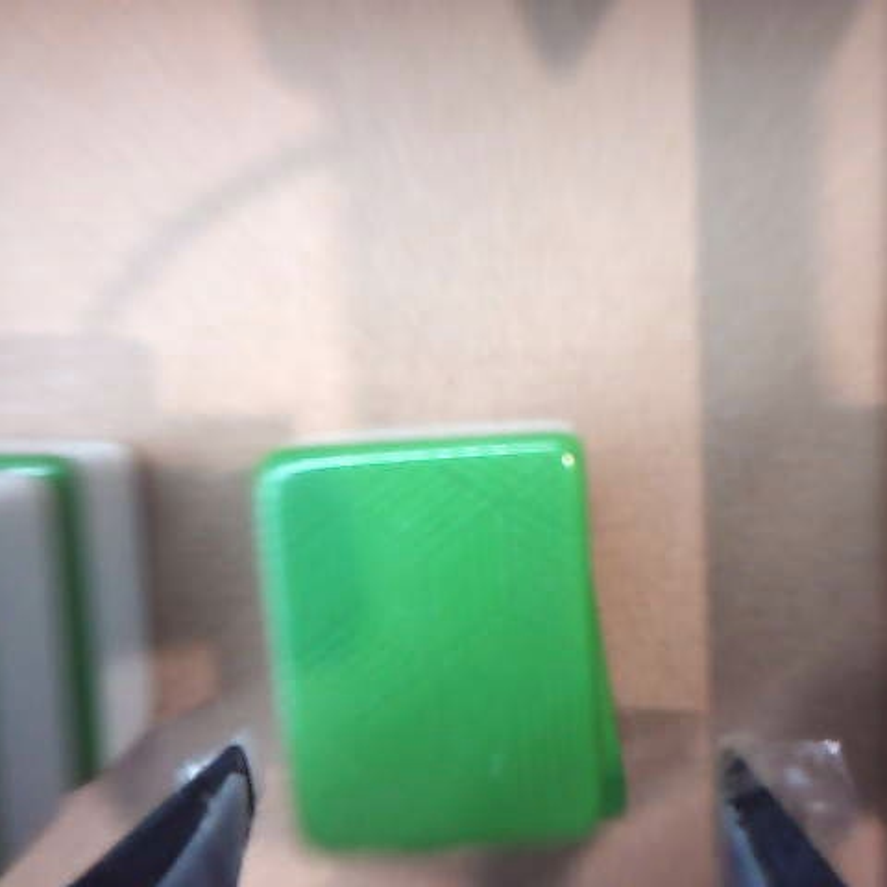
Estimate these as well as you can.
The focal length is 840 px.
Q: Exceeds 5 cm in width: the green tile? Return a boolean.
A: false
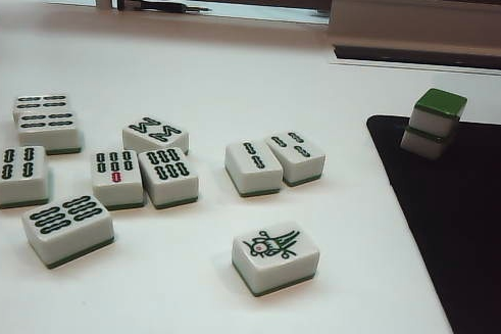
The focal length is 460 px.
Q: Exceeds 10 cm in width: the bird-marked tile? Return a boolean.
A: false
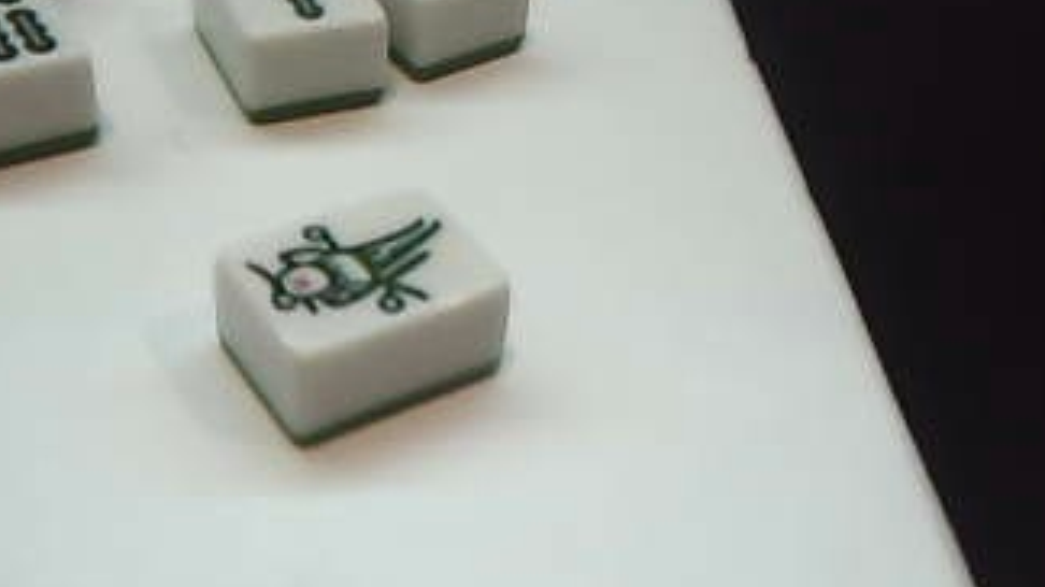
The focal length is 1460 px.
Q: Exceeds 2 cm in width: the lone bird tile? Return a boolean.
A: true
